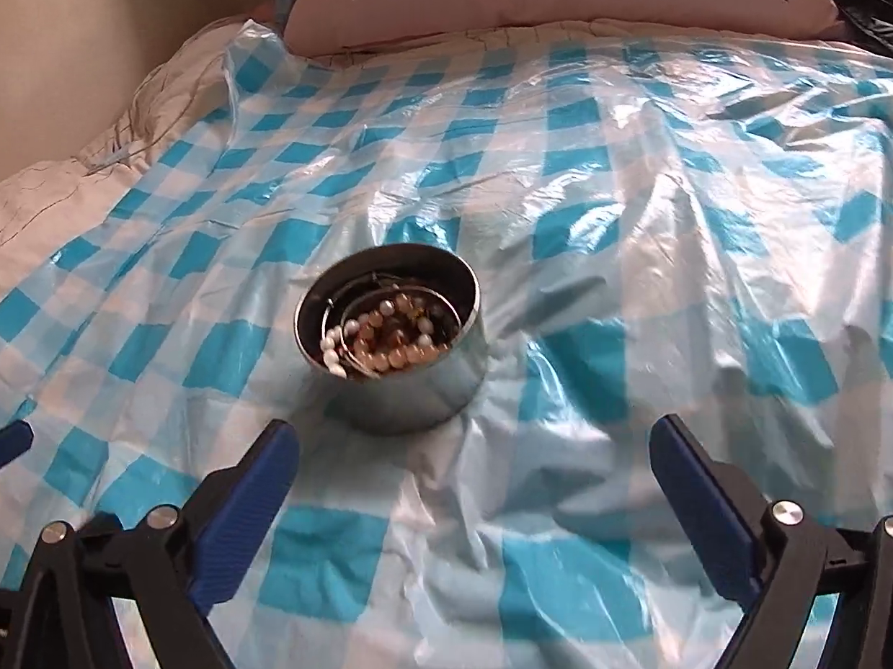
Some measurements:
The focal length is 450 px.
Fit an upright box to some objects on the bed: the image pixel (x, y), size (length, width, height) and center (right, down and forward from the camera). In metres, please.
round metal bowl: [422, 397]; [0.101, 0.098, 0.030]; [-0.029, -0.002, 0.235] m

